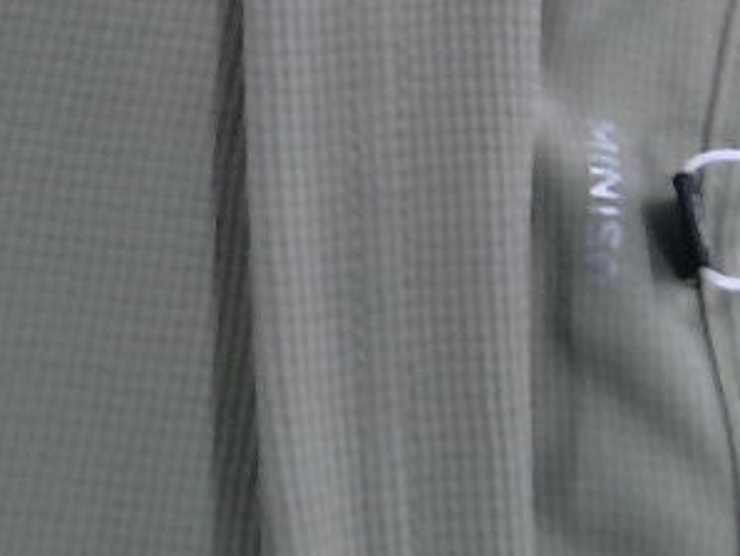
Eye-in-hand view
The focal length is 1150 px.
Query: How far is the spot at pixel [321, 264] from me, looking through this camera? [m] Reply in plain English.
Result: Relative to the camera, the spot at pixel [321, 264] sits at a depth of 0.160 m.
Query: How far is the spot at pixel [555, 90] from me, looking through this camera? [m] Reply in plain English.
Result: Relative to the camera, the spot at pixel [555, 90] sits at a depth of 0.170 m.
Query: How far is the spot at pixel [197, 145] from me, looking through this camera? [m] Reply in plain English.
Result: Relative to the camera, the spot at pixel [197, 145] sits at a depth of 0.159 m.
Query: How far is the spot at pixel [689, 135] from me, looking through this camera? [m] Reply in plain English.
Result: Relative to the camera, the spot at pixel [689, 135] sits at a depth of 0.174 m.
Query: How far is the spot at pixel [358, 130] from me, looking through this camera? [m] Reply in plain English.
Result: Relative to the camera, the spot at pixel [358, 130] sits at a depth of 0.162 m.
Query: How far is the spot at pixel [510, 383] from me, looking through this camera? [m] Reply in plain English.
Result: Relative to the camera, the spot at pixel [510, 383] sits at a depth of 0.163 m.
